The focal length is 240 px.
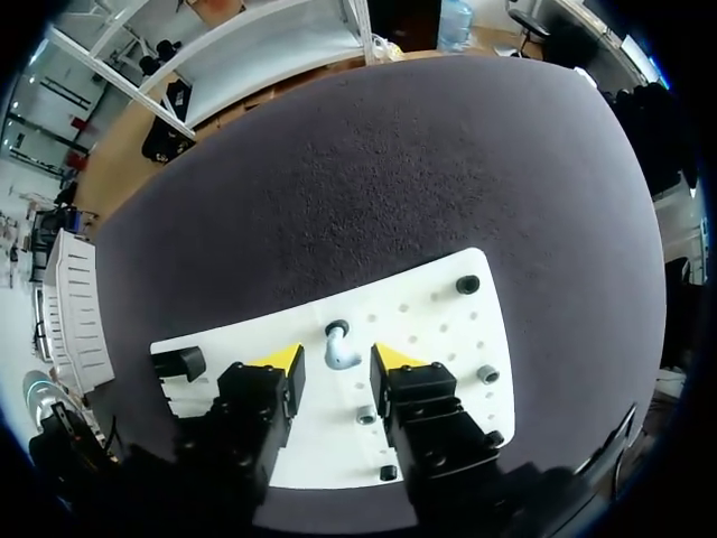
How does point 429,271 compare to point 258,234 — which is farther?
point 258,234

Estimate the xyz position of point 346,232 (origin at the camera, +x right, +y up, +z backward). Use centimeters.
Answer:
(0.1, 1.9, -15.3)

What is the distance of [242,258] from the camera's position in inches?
6.47

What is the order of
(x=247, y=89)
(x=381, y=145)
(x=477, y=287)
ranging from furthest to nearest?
(x=247, y=89)
(x=381, y=145)
(x=477, y=287)

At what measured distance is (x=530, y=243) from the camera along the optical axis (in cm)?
13.0

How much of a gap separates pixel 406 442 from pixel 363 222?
126mm

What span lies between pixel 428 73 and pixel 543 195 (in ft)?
0.482

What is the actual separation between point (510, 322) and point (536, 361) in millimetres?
44

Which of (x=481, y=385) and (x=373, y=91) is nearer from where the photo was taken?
(x=481, y=385)

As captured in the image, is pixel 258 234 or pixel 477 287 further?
pixel 258 234

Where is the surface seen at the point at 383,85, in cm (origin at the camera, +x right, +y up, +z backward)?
(3.4, 15.2, -16.2)

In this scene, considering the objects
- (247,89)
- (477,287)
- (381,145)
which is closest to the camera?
(477,287)

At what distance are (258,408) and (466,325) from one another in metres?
0.122

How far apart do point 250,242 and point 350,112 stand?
0.128 meters

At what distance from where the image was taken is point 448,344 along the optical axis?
12.9cm

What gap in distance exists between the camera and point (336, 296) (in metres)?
0.142

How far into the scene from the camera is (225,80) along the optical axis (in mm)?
981

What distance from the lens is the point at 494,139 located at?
0.464ft

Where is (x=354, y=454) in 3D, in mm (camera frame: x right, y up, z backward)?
(7, -139, -129)

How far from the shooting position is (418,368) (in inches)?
3.27

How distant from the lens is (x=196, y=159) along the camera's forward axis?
18.7 cm

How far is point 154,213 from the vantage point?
0.629 feet

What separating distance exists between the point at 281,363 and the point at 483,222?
146 millimetres
